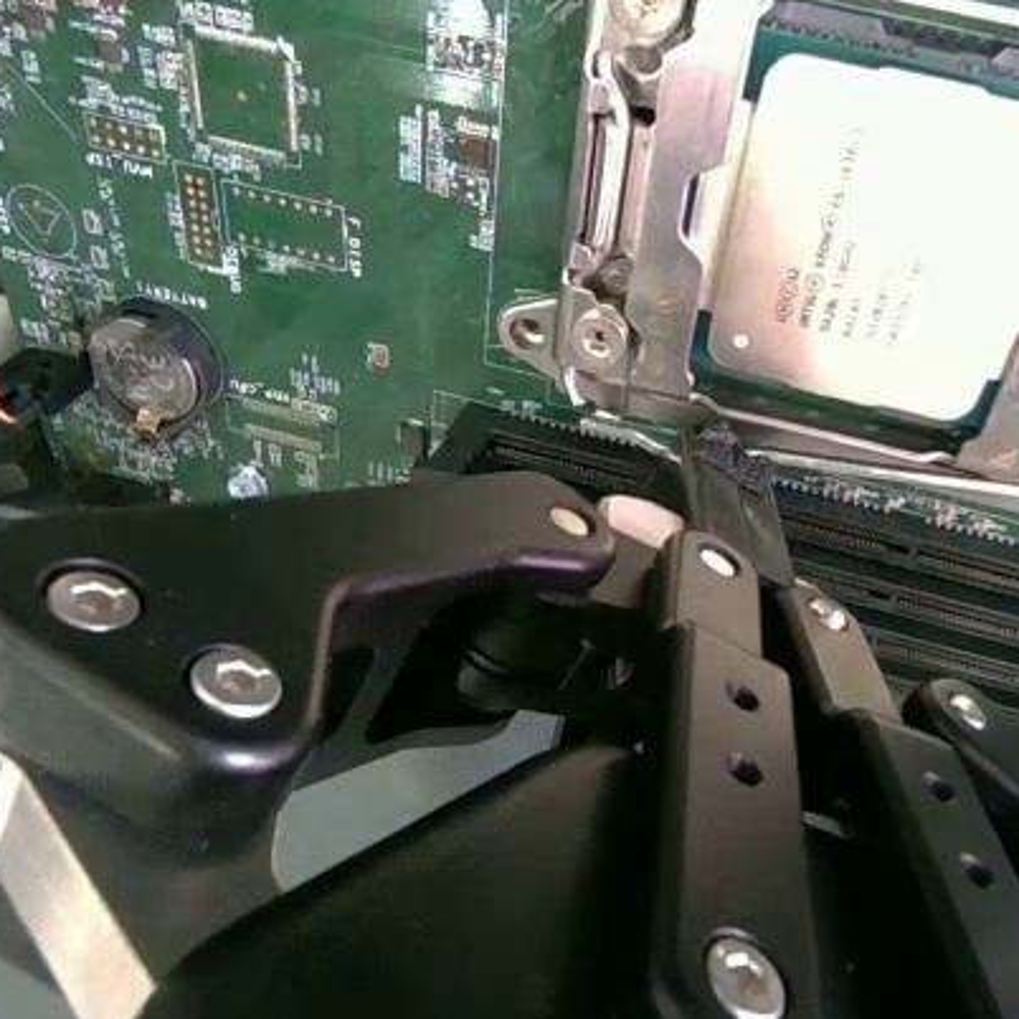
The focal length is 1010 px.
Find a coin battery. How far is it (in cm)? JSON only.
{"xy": [148, 366], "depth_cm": 17.1}
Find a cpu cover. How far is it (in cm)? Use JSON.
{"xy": [652, 193], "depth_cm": 13.2}
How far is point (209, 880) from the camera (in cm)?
7.0
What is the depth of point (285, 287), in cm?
16.3
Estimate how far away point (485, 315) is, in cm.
15.7
